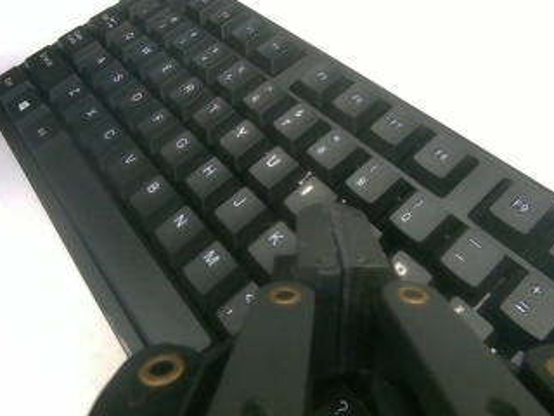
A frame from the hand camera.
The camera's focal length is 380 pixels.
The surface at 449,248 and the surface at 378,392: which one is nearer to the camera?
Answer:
Pretty sure it's the surface at 378,392.
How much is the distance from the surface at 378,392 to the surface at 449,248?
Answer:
~2.0 inches
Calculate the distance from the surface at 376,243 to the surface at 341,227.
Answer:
The distance is about 0.4 inches.
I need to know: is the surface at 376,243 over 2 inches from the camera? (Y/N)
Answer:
Y
